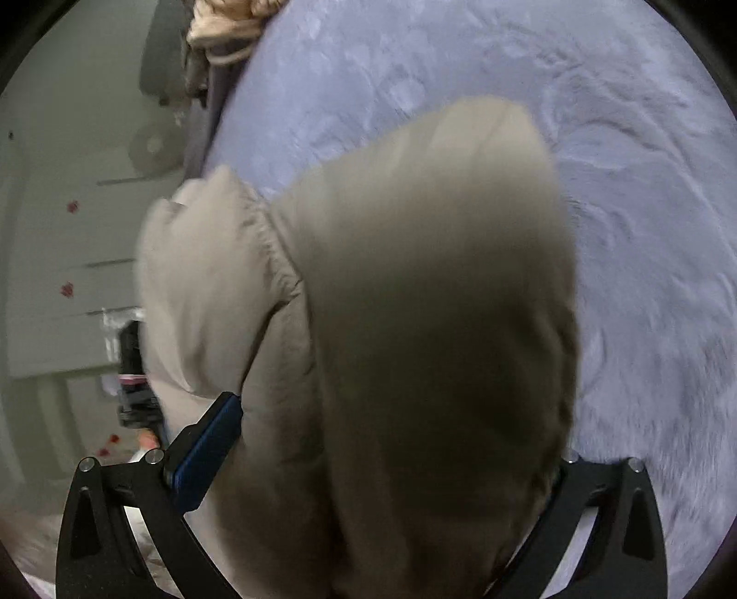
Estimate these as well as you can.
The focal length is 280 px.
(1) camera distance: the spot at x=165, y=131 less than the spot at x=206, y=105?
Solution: No
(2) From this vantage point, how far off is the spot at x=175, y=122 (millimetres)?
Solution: About 1307 mm from the camera.
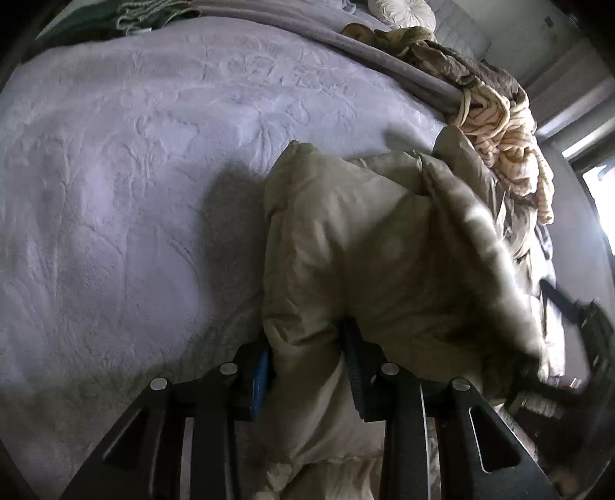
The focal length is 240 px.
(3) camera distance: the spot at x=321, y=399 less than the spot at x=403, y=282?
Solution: Yes
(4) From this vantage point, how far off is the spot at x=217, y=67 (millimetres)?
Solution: About 158 mm from the camera.
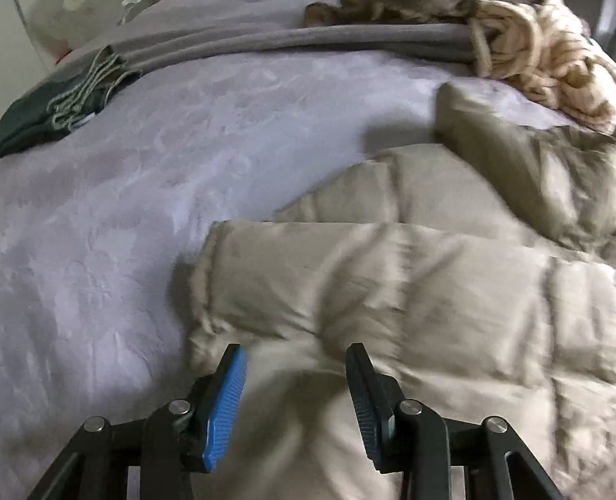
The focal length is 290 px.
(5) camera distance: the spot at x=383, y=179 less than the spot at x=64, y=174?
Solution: Yes
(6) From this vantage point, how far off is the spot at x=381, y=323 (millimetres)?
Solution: About 120 mm from the camera.
